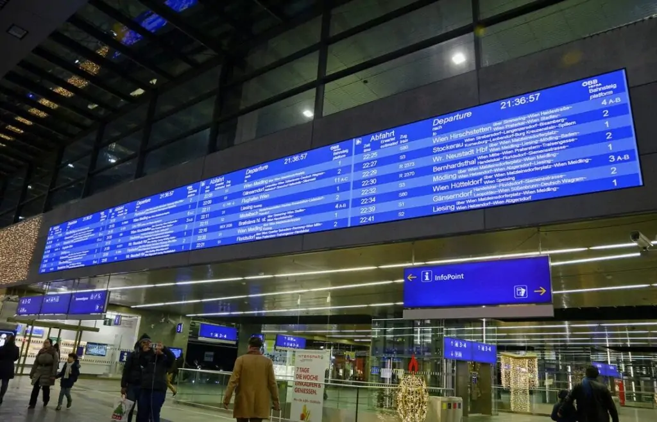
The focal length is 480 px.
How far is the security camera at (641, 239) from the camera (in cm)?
496.5
